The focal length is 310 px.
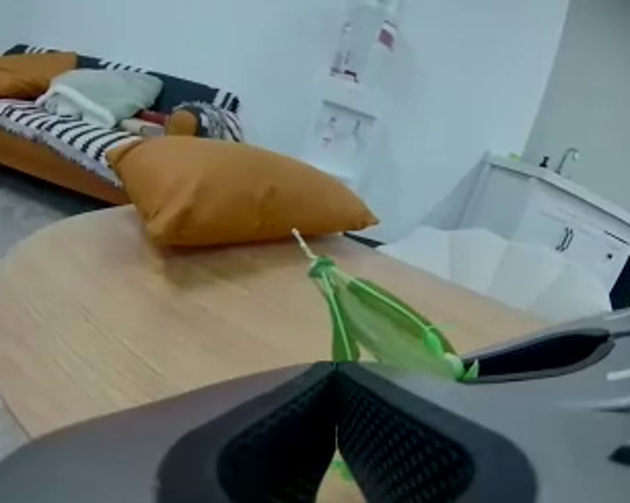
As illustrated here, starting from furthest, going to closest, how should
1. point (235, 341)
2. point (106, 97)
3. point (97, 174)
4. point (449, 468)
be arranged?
point (106, 97) > point (97, 174) > point (235, 341) > point (449, 468)

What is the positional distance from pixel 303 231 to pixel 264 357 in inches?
8.55

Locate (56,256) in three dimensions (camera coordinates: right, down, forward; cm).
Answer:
(-24.3, 1.1, 24.9)

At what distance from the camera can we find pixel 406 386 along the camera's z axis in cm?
8.9

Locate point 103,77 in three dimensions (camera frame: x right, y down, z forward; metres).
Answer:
(-0.968, -0.756, 1.127)

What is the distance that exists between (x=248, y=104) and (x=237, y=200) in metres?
1.367

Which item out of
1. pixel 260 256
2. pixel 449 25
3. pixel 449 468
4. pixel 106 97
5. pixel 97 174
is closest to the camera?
pixel 449 468

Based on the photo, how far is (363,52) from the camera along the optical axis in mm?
1137

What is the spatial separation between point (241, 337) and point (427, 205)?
5.310 ft

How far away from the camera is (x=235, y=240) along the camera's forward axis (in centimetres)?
35.6

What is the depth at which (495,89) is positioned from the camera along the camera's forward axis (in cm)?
140.7

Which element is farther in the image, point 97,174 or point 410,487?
point 97,174

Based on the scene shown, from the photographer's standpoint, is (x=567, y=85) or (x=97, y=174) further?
(x=567, y=85)

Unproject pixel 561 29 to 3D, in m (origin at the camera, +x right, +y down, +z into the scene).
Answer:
(1.451, -1.274, 1.238)

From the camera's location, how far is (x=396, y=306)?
0.466 ft

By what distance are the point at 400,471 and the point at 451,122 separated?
69.00 inches

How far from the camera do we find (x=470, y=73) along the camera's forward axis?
1.379 m

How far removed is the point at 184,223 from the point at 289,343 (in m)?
0.139

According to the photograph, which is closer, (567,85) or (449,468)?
(449,468)

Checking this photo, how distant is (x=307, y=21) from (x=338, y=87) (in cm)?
49.8

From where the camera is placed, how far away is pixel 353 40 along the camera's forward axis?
111.5 cm

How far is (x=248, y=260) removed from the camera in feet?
1.206

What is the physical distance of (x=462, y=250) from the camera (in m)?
1.125
